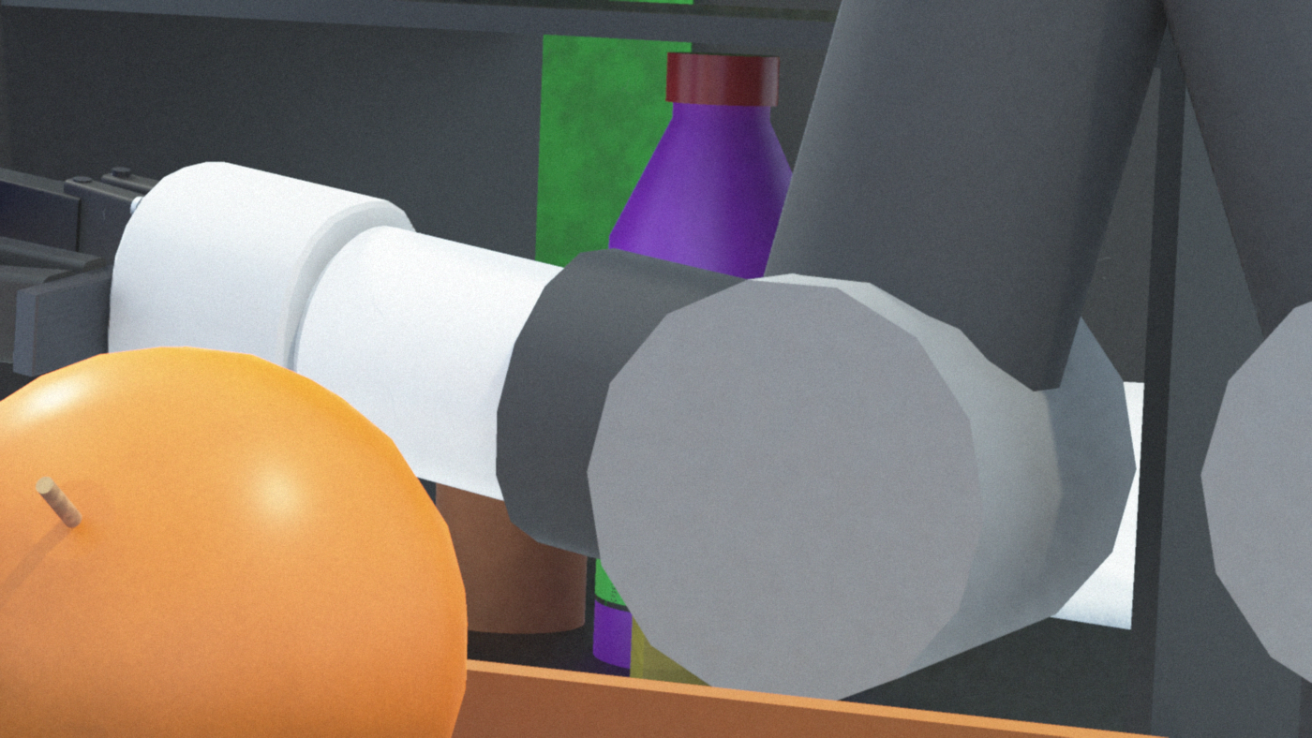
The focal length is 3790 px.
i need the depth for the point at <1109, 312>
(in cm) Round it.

Roughly 184 cm

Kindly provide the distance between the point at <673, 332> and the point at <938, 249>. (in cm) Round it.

Roughly 5 cm

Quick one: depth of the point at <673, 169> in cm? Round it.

Roughly 100 cm

